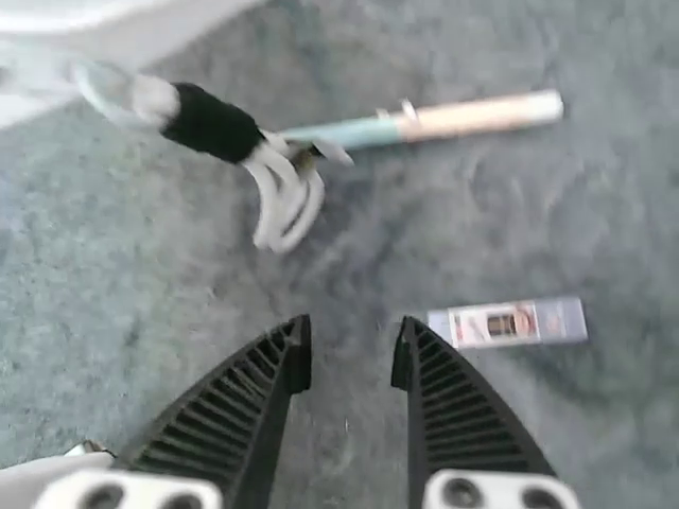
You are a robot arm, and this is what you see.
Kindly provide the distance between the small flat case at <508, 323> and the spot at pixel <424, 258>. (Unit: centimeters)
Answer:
4.6
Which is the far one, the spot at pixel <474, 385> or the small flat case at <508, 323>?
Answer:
small flat case at <508, 323>
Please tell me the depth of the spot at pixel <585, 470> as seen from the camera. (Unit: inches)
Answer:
7.4
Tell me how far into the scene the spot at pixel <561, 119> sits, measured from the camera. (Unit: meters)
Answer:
0.210
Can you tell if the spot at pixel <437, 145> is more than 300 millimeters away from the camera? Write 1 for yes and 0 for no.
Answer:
0
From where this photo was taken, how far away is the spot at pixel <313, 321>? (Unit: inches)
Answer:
9.0
